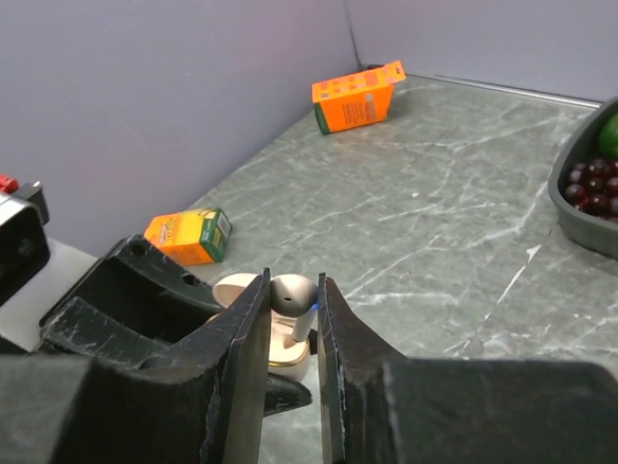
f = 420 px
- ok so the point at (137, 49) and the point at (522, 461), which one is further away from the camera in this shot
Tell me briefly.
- That would be the point at (137, 49).
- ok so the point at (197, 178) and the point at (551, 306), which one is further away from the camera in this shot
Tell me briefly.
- That would be the point at (197, 178).
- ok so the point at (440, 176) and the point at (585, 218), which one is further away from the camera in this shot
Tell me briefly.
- That would be the point at (440, 176).
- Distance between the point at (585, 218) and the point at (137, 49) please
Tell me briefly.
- About 624 mm, straight-line.
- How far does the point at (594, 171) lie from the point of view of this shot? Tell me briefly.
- Maybe 475 mm.
